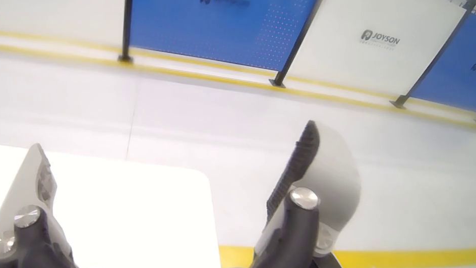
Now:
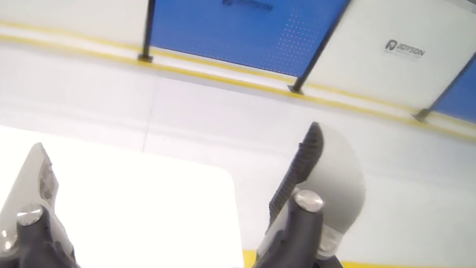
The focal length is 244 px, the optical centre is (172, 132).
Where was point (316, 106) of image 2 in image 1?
[299, 98]
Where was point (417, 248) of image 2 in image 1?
[402, 232]
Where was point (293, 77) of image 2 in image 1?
[274, 72]
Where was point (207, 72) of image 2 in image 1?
[190, 70]
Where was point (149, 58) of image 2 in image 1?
[129, 59]
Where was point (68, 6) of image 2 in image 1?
[44, 10]
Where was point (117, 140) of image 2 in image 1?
[101, 144]
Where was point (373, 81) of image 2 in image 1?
[352, 71]
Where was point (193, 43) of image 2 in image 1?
[174, 42]
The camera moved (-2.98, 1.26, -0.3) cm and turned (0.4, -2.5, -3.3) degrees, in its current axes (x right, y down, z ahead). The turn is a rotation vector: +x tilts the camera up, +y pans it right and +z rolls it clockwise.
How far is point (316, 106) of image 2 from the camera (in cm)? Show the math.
In image 1: (299, 98)
Lens distortion: small
Corrected for the turn = (299, 98) rotated by (-0.4, 2.5, 3.3) degrees = (314, 107)
Disparity in x = 314 - 316 = -2 px, too small to triangulate
Estimated depth ≈ 199.8 cm
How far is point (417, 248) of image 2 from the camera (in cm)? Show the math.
In image 1: (402, 232)
Lens distortion: too large to triangulate
Estimated depth ≈ 119.5 cm
